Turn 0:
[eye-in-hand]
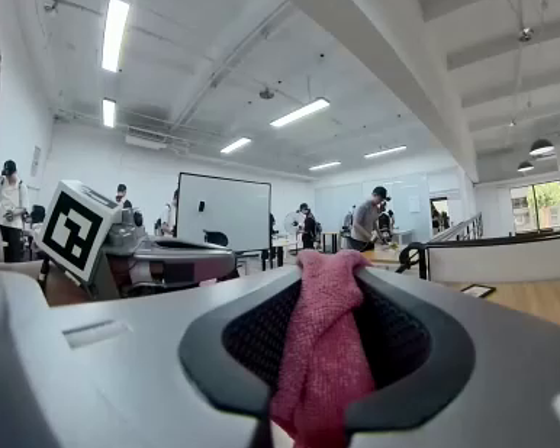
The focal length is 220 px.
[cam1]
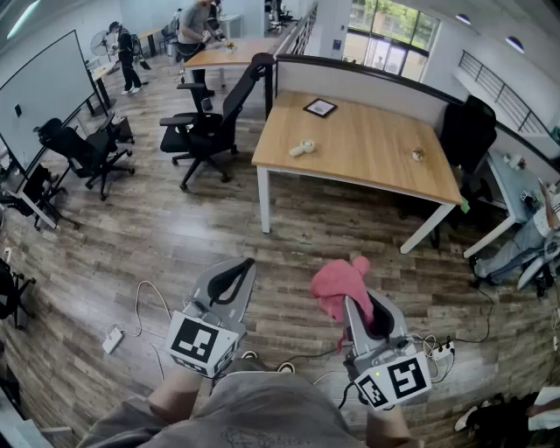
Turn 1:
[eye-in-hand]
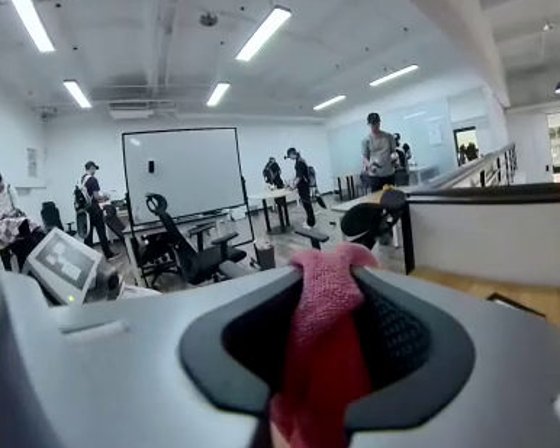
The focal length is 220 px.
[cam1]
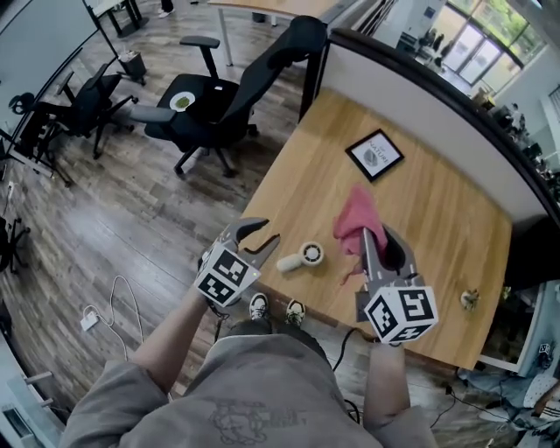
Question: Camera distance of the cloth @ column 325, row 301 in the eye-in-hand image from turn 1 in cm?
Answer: 9

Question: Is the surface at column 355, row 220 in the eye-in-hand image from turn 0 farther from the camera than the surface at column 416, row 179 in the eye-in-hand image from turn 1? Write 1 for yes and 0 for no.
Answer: 0

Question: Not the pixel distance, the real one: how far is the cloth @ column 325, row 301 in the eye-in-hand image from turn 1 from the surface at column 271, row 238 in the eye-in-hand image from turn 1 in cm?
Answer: 394

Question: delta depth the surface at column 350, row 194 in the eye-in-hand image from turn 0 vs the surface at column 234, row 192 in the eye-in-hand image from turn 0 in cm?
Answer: 296

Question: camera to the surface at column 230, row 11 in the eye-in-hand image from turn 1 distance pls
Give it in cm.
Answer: 231

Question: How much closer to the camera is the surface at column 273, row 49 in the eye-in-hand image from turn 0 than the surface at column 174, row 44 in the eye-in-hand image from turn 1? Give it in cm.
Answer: 42

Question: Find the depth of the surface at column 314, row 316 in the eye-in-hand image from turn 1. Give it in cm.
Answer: 9

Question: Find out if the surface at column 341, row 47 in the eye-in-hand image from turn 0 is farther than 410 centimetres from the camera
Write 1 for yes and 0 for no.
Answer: 0

